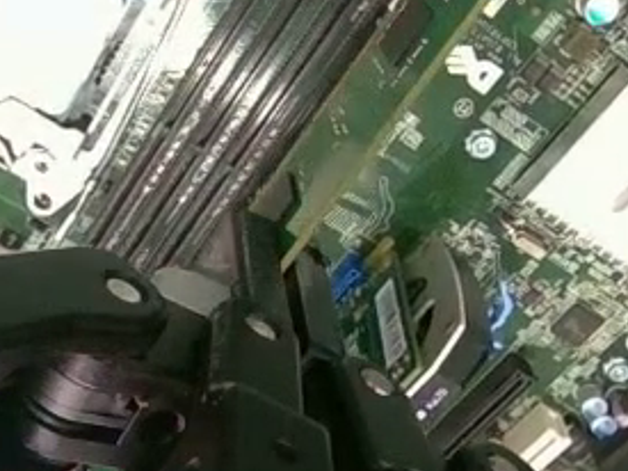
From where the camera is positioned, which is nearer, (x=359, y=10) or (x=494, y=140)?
(x=359, y=10)

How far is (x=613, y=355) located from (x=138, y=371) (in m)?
0.206

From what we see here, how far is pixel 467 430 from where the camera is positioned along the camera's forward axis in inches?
11.44

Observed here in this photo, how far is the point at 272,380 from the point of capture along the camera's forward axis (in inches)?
4.72

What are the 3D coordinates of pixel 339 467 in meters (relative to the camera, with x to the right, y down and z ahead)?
(0.003, 0.030, 0.117)

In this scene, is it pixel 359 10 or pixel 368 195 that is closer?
pixel 359 10

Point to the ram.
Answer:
[398, 94]

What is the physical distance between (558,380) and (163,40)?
6.30 inches

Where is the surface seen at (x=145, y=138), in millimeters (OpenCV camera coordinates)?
(-47, -27, 251)

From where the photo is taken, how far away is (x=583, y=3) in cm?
23.7

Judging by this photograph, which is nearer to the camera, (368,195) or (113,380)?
(113,380)

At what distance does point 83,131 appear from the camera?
0.806 ft

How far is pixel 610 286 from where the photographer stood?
0.908 feet

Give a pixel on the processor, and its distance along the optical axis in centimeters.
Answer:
(23, 3), 22.7 centimeters

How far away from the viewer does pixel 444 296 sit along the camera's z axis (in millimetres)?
219

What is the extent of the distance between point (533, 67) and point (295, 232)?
111 mm

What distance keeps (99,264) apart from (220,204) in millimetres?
141

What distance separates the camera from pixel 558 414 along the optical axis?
29.3cm

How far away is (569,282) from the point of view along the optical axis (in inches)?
10.86
